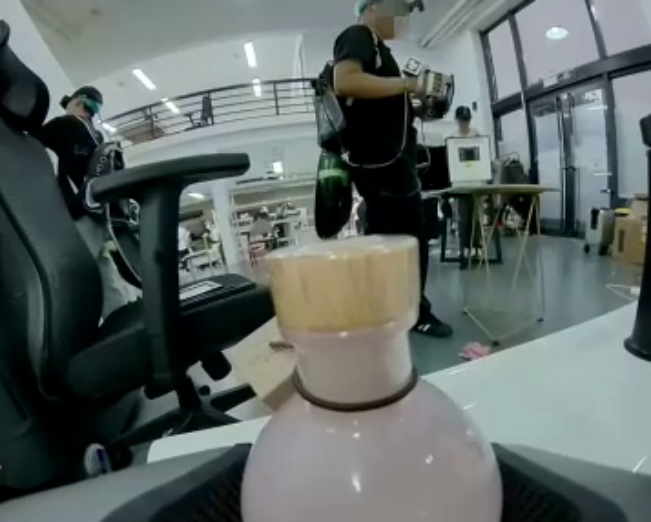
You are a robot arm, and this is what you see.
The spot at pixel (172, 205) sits 0.4 meters from the camera.
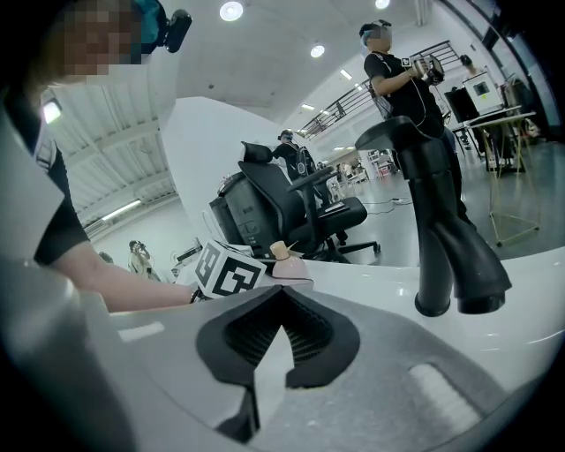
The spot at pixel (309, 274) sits 0.3 meters from the camera.
